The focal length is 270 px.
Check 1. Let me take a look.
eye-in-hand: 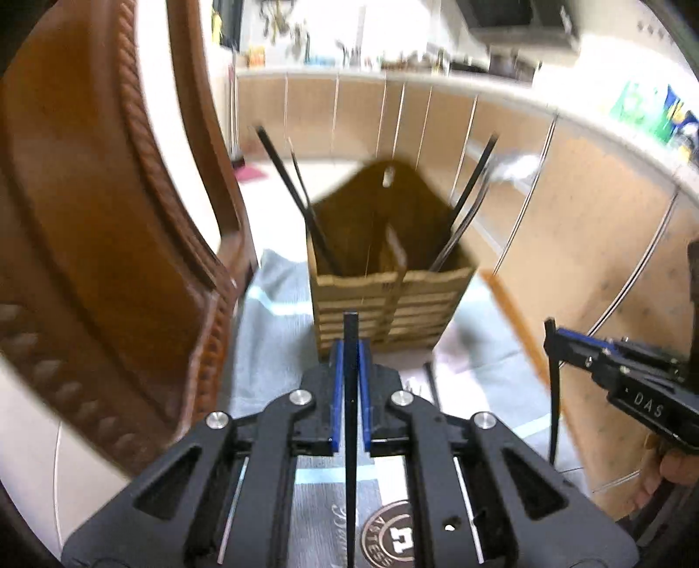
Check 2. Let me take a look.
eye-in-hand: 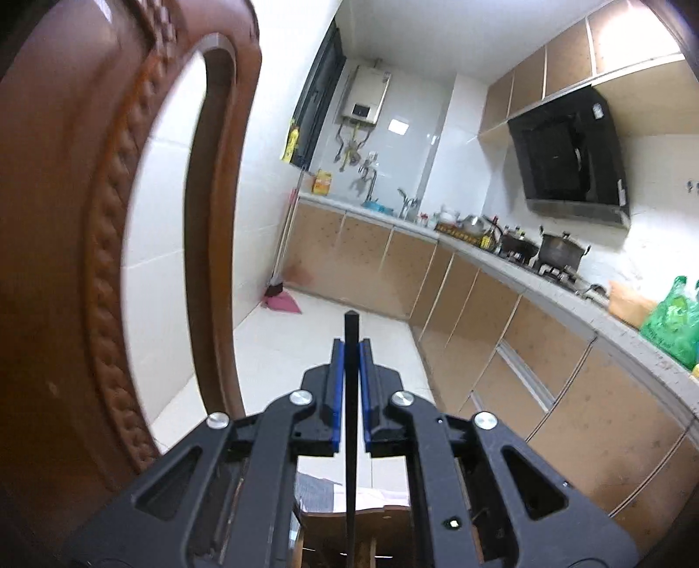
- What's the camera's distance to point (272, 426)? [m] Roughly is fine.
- Approximately 0.06m
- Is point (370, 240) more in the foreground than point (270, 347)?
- No
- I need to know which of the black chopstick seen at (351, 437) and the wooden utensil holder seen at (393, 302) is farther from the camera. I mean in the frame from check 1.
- The wooden utensil holder
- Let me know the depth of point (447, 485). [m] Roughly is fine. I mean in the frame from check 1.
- Approximately 0.04m
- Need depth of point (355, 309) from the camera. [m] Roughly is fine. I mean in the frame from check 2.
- Approximately 2.18m
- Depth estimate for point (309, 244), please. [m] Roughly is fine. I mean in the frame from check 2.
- Approximately 2.09m
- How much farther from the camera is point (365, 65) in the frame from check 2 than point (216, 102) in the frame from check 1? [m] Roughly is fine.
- 0.86m
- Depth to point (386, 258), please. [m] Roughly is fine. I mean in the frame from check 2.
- Approximately 2.08m
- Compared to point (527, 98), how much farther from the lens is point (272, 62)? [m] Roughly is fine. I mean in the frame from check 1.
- Approximately 1.23m
